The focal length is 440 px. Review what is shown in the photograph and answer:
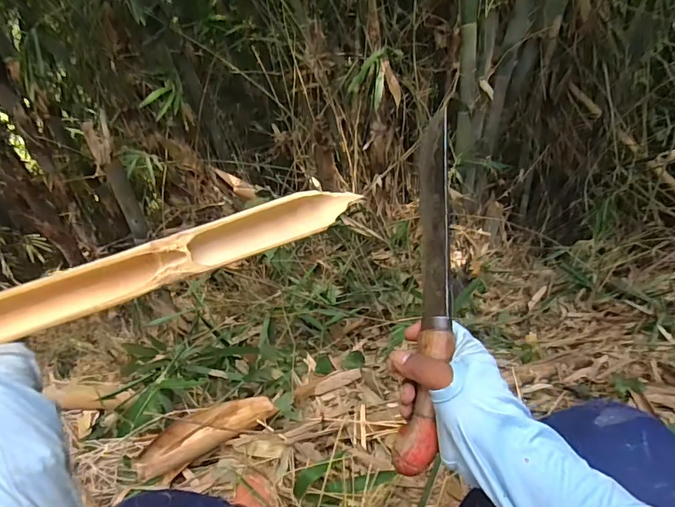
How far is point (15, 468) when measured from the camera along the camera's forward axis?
25.8 centimetres

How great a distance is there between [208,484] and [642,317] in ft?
5.373

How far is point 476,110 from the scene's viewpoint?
7.331ft

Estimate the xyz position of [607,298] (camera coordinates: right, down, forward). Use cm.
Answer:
(135.5, 22.8, 221.6)

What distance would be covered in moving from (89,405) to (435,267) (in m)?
1.381

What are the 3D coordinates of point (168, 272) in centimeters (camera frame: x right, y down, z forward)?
(-12.5, 1.4, 32.7)

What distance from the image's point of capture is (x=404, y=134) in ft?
7.734

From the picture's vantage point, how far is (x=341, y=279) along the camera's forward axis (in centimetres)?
177.4

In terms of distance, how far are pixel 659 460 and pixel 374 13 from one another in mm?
2074

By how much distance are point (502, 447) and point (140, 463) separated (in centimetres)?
92.0

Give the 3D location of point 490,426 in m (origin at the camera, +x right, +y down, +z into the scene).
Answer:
(0.116, 0.131, 0.334)

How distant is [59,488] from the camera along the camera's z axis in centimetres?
27.4

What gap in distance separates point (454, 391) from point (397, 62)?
6.678 feet

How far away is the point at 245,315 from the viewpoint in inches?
78.10

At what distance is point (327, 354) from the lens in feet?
4.189

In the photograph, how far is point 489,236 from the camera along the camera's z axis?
7.810ft

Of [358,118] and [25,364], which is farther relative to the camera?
[358,118]

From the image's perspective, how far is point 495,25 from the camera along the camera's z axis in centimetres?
218.5

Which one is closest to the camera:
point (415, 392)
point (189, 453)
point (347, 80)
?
point (415, 392)

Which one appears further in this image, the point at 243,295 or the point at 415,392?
the point at 243,295

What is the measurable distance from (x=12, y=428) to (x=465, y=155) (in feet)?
7.687

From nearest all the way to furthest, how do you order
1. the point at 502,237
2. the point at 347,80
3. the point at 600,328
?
the point at 600,328
the point at 347,80
the point at 502,237
